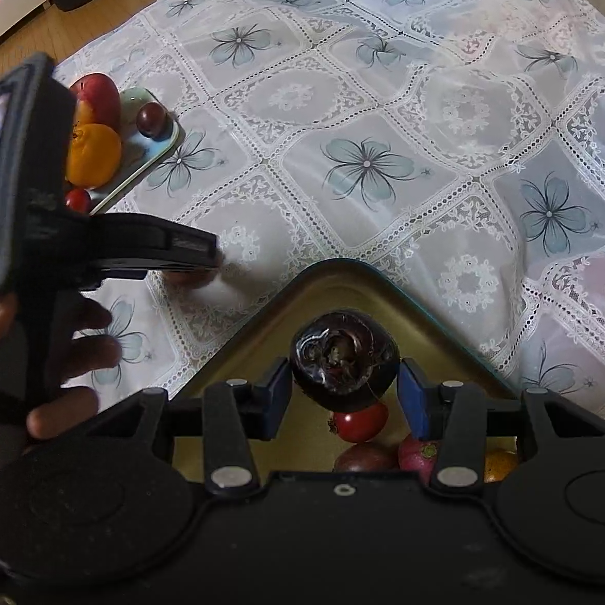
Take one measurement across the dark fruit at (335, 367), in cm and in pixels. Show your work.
Actual span: about 3.6 cm
Edge pixels: (310, 398), (375, 321)
Span in pixels = sqrt((375 - 310)^2 + (398 - 321)^2) = 101 px
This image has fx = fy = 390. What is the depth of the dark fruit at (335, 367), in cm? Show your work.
Depth = focal length * actual span / span in pixels = 390 * 3.6 / 101 = 13.9 cm
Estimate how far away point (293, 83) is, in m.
0.370
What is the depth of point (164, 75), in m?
0.390
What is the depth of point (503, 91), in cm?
30.1
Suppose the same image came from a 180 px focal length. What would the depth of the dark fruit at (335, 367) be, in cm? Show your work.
Depth = focal length * actual span / span in pixels = 180 * 3.6 / 101 = 6.4 cm
